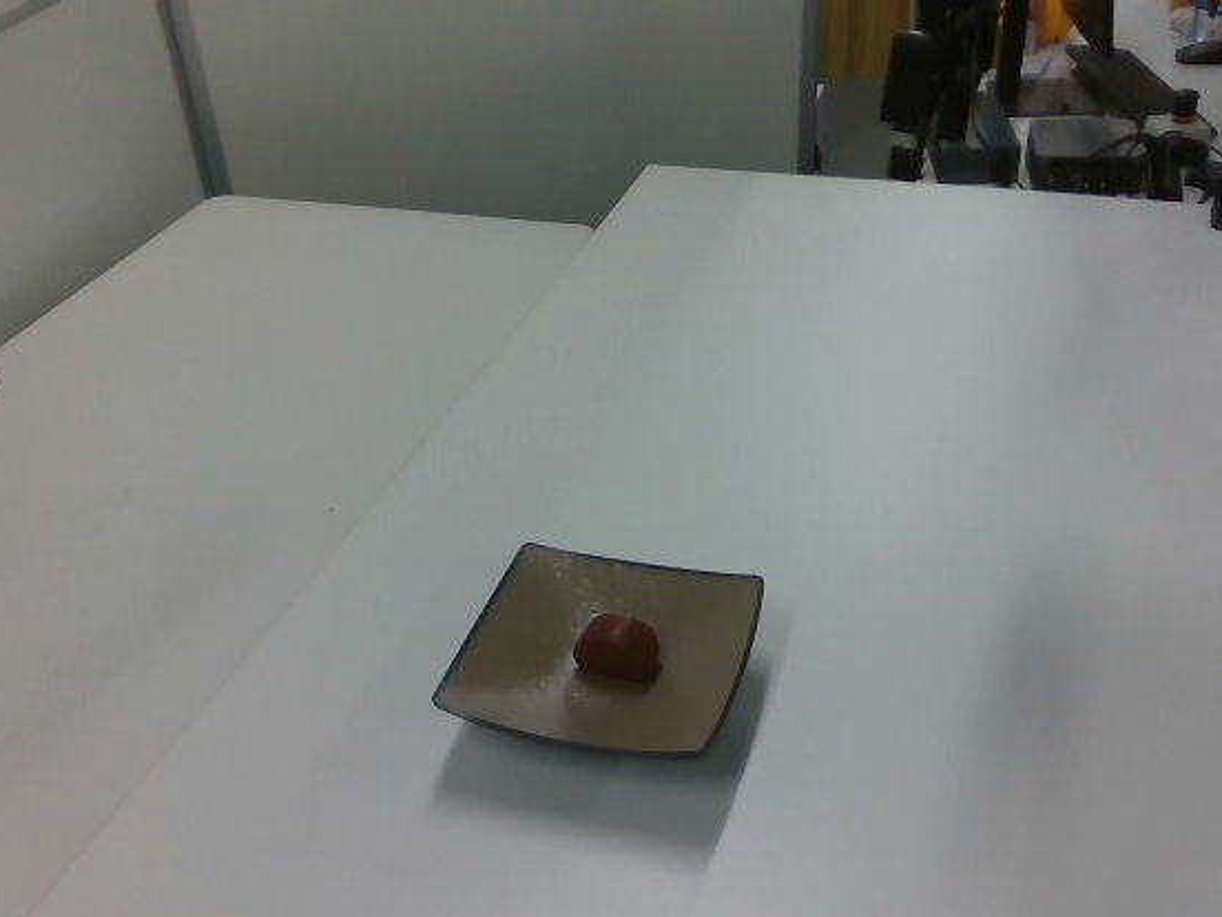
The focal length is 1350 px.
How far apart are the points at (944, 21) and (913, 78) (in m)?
0.045
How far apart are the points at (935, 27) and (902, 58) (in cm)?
3.5
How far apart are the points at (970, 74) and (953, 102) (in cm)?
3.1
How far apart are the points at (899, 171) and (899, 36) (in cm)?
9.3
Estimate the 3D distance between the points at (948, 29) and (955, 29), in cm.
1.4
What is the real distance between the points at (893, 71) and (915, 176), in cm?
7.9
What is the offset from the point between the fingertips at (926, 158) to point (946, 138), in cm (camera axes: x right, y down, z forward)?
2.3, -2.3, 2.9
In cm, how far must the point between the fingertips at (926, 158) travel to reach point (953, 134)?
4.4
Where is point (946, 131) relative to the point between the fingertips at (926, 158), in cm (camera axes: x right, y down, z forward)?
2.2, -2.7, 2.7
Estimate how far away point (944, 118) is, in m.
1.003
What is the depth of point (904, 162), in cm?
93.1
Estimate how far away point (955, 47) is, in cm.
90.8
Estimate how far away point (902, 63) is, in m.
0.884
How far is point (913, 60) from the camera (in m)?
0.879
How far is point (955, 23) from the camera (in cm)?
90.0
